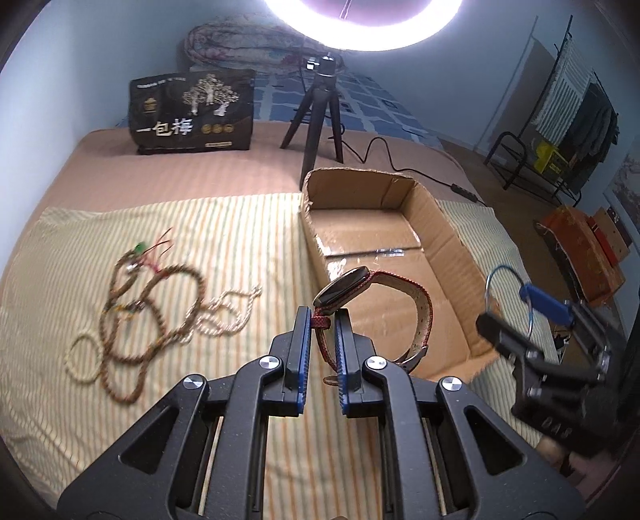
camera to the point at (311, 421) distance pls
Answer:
around 17.3 centimeters
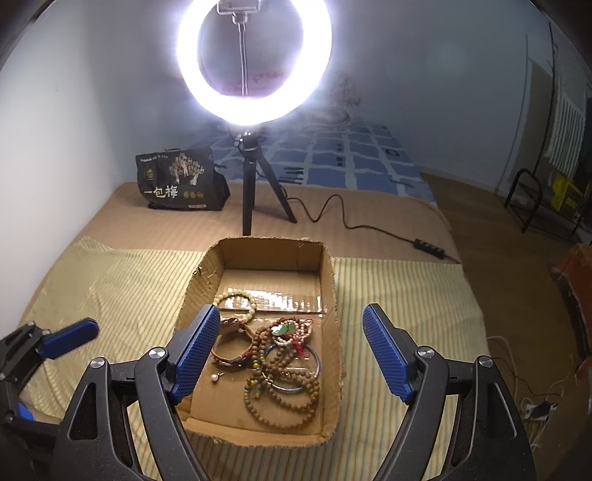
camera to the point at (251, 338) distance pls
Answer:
around 27.0 centimeters
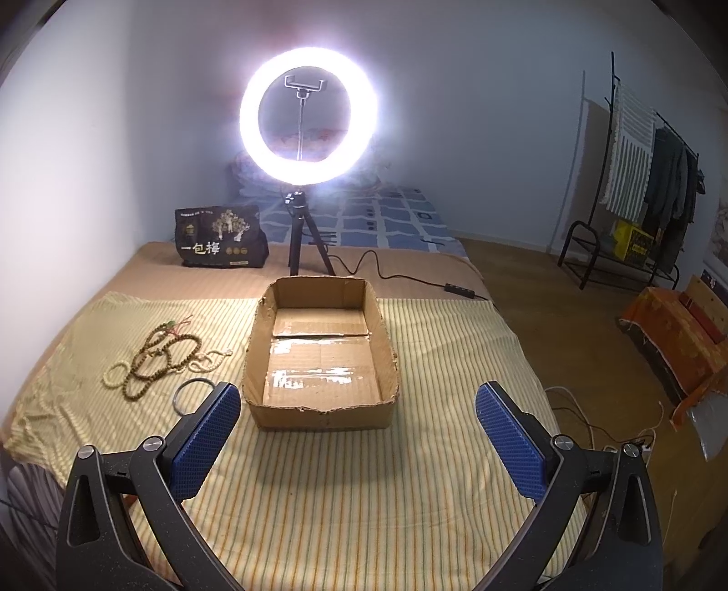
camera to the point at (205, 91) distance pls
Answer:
around 75.2 centimeters
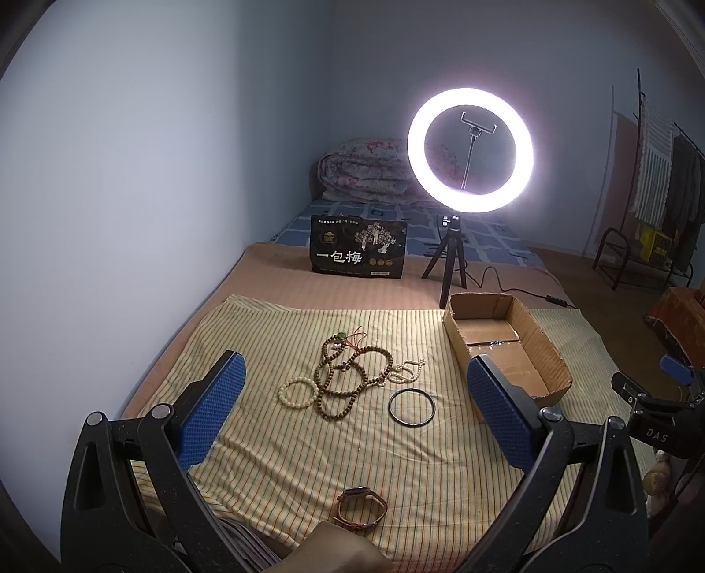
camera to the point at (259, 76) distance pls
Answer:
around 60.8 centimeters
